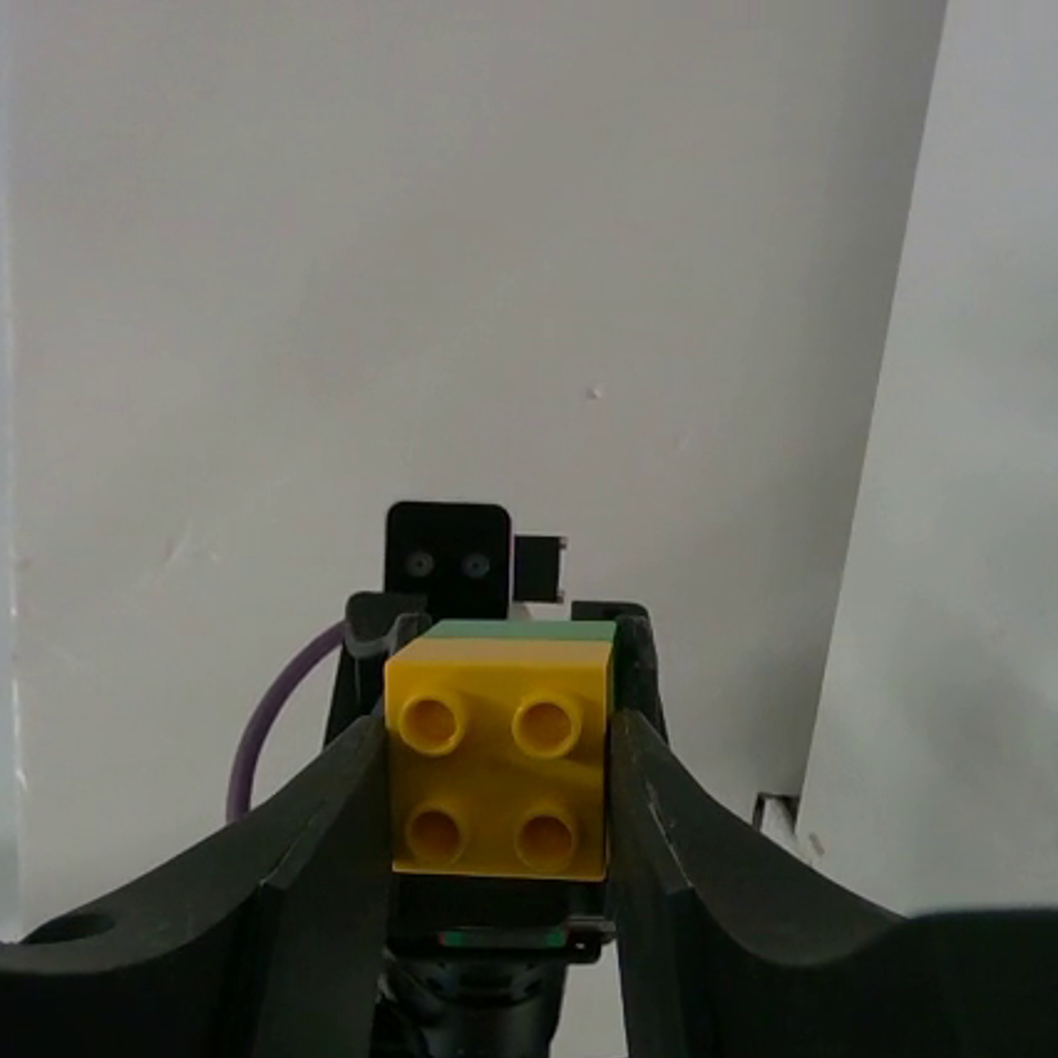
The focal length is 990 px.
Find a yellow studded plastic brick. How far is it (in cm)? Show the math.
Pixel: (492, 718)
Endpoints: (493, 875), (499, 639)
Apparent span = √((499 - 493)² + (875 - 639)²) = 236 px
Actual span ≈ 3.4 cm
Distance = focal length · actual span / apparent span = 990 · 3.4 / 236 = 14.3 cm
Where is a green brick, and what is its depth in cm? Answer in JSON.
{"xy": [525, 632], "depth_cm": 16.2}
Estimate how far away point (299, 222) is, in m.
0.617
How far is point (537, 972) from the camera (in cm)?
29.0
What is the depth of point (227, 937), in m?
0.069
